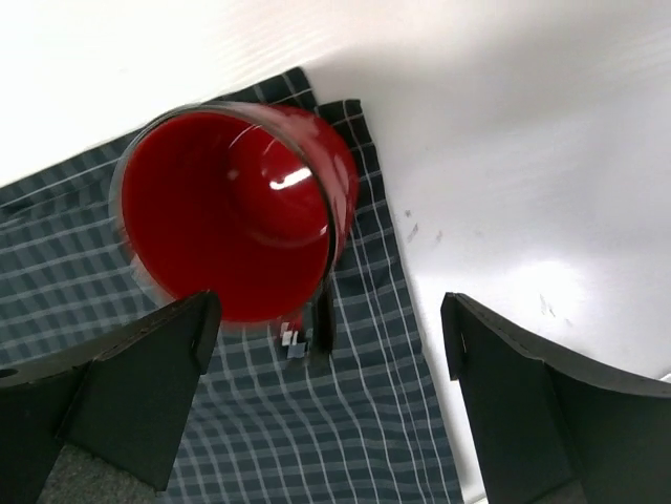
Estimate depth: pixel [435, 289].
24.0 cm

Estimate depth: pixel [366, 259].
23.5 cm

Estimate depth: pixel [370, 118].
21.2 cm

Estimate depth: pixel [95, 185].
24.6 cm

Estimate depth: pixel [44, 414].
6.8 cm

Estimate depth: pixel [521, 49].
19.1 cm

